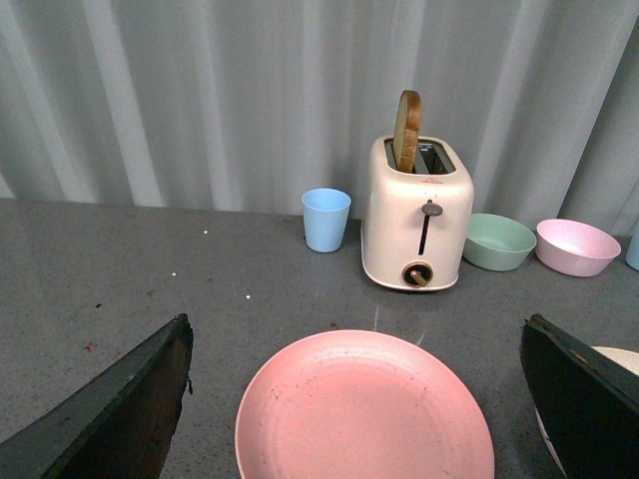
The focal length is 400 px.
- How far does the TCP still need to travel forward to reach the level of the pink plate at (x=364, y=409)?
- Around 0.189 m
- What translation, sideways and vertical only, points the jaws at the pink plate at (x=364, y=409)?
- 0.038 m to the right, then 0.278 m down
- left/right distance from the fingertips to the toaster at (x=418, y=225)
- 0.116 m to the right
- find the forward offset of the toaster at (x=418, y=225) from the fingertips along the approach axis
- Around 0.366 m
